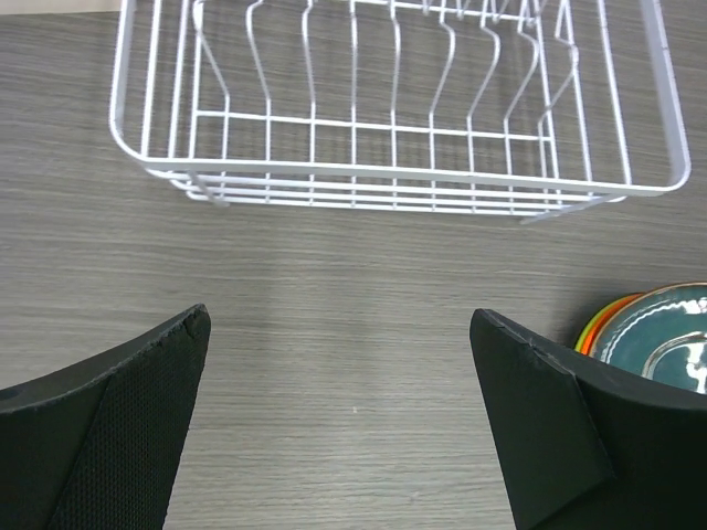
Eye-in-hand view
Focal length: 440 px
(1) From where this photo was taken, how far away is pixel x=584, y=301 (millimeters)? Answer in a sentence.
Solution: Relative to the camera, pixel x=584, y=301 sits at a depth of 342 millimeters.
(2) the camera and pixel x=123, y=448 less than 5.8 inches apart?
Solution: yes
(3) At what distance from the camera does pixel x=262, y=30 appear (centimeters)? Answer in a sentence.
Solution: Pixel x=262, y=30 sits 34.2 centimeters from the camera.
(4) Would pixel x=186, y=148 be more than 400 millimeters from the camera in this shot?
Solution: no
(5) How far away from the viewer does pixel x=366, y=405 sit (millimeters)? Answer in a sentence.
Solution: Pixel x=366, y=405 is at a depth of 296 millimeters.
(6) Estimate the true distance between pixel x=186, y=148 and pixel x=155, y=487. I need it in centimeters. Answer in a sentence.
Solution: A string stretched from pixel x=186, y=148 to pixel x=155, y=487 would measure 25.8 centimeters.
